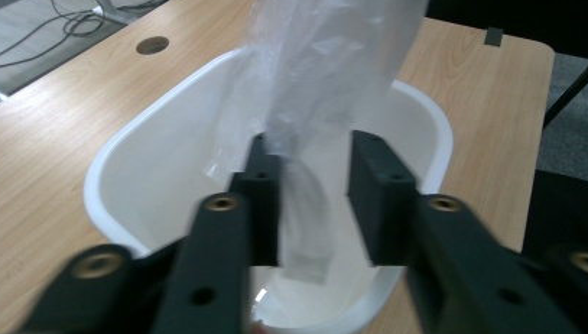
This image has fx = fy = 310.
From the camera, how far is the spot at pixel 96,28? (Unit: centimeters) 176.3cm.
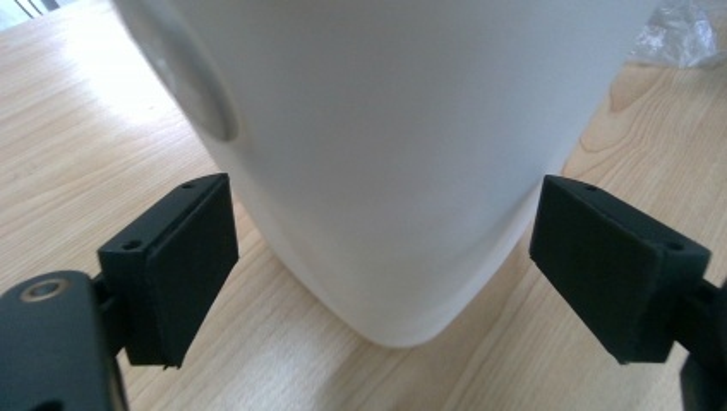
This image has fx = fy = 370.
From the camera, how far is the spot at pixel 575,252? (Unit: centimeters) 8.6cm.
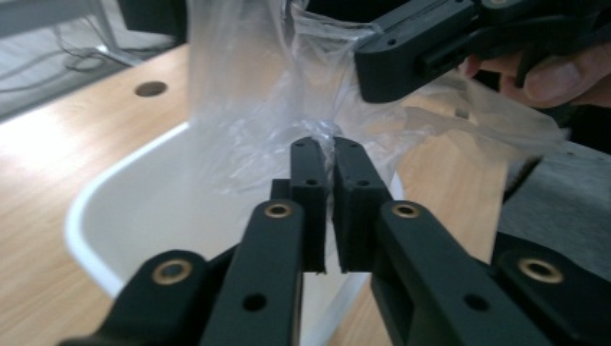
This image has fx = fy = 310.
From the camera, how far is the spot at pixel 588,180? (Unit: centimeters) 135.3cm.
